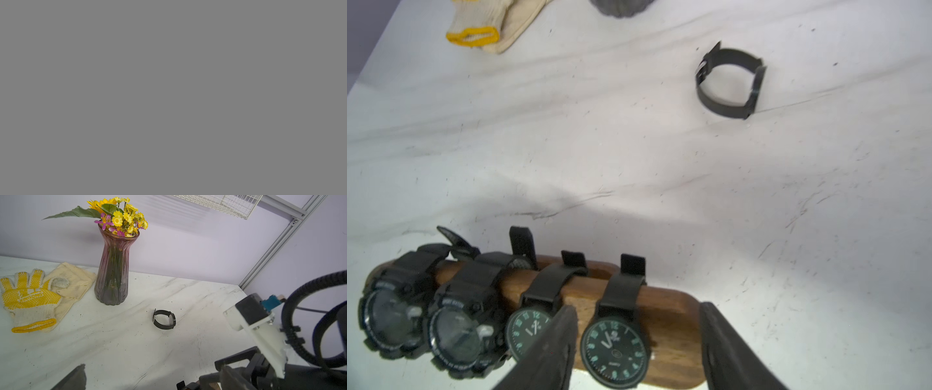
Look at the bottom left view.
Prompt: From the wrist camera view, is the vase seen at <112, 269> on the gripper's left side?
Options: No | Yes
Response: Yes

Prompt: Suppose you drive the end effector forward by 10 cm. Would you still come up short of the vase seen at <112, 269>?
Options: Yes | No
Response: Yes

